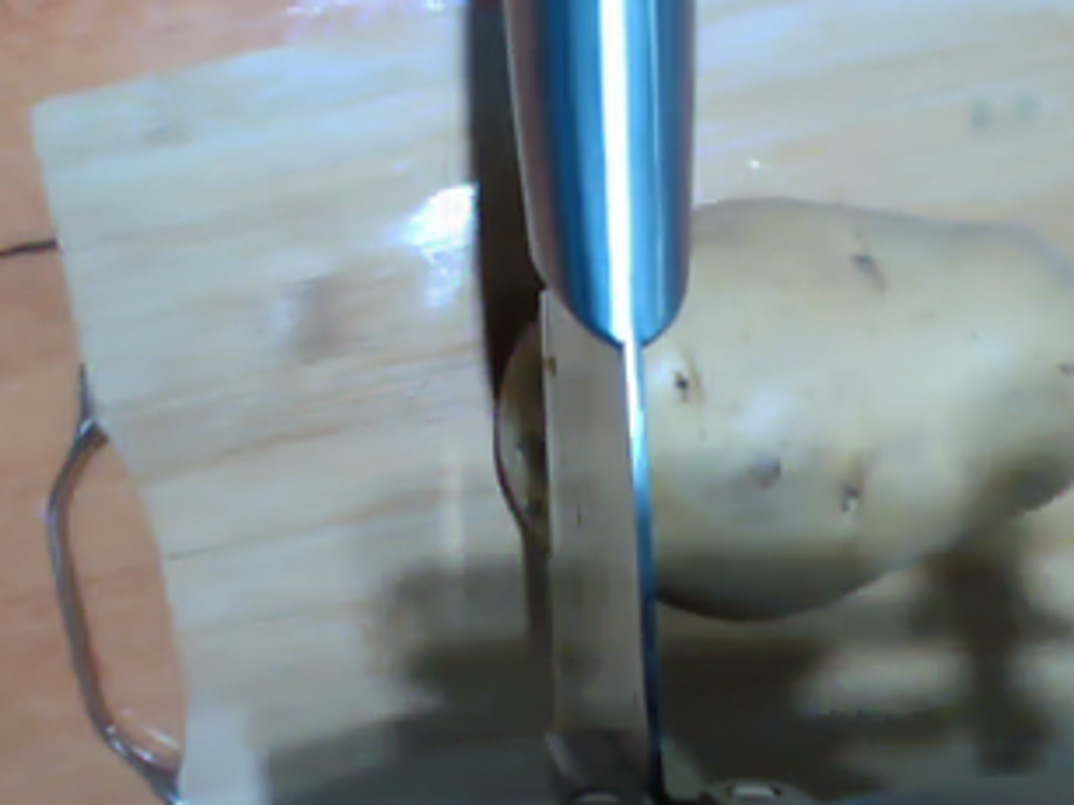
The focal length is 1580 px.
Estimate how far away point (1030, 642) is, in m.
0.362
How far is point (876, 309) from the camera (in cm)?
30.7
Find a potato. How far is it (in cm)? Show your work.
Position in the image: (890, 358)
Endpoints: (885, 215), (885, 572)
Apparent size = 572 - 215 = 357 px
Physical size ≈ 7.1 cm
Depth = focal length · physical size / apparent size = 1580 · 7.1 / 357 = 31.4 cm
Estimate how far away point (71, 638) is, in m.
0.389
